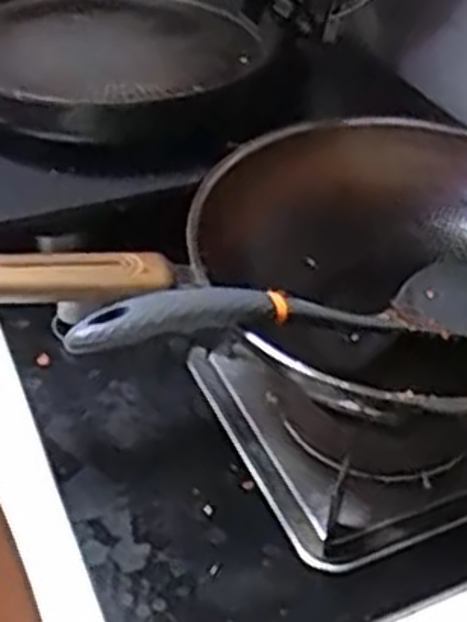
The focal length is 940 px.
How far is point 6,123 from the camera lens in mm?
806

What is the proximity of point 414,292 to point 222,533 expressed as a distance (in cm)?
23.5

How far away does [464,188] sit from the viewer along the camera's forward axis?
753mm

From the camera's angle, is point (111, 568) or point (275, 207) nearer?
point (111, 568)

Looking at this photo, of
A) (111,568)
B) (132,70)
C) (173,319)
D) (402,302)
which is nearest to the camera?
(173,319)

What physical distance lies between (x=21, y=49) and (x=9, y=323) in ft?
0.955

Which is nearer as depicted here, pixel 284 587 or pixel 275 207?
pixel 284 587

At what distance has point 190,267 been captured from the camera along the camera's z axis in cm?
62.2

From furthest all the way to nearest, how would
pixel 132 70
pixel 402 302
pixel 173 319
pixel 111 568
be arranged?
1. pixel 132 70
2. pixel 402 302
3. pixel 111 568
4. pixel 173 319

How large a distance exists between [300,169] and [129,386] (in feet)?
0.736

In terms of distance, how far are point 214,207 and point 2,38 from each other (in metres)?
0.330

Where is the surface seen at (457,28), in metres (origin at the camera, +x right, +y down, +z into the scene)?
(0.256, -0.323, 1.033)

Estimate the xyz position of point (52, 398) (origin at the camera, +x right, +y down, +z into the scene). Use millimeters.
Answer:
(-134, 63, 714)

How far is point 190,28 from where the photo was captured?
0.958 m

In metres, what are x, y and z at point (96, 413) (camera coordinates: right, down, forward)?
(-0.101, 0.074, 0.712)

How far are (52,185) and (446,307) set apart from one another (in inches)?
14.02

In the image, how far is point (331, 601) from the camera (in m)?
0.604

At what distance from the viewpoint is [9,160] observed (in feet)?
2.691

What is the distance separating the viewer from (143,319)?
0.548 meters

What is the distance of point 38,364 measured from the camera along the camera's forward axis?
2.451ft

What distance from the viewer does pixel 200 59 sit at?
900mm

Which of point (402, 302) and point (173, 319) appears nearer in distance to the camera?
point (173, 319)

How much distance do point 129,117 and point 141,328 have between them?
32.7 cm
